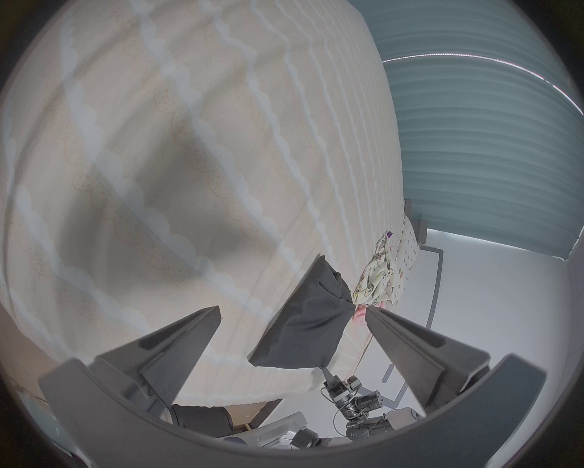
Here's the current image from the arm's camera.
What's the depth of the point at 214,326 in this frame? (Unit: cm)
=> 8.0 centimeters.
From the camera, how far is the point at 388,132? (Unit: cm)
=> 57.0 centimeters.
Which sits closer to the camera, the point at 318,254 or the point at 167,119, in this frame?
=> The point at 167,119.
please estimate depth for the point at 420,155
(Unit: cm)
=> 106.2 centimeters.
I'm wondering how far the point at 214,326 is from the point at 167,119. (Unit: cm)
=> 14.7 centimeters.
Determine whether the point at 174,182 is located at a distance greater than 5 centimeters from the camera. Answer yes or no.
=> Yes.
Where along the depth axis is the point at 373,262, counting from the camera? (Unit: cm)
=> 53.4 centimeters.
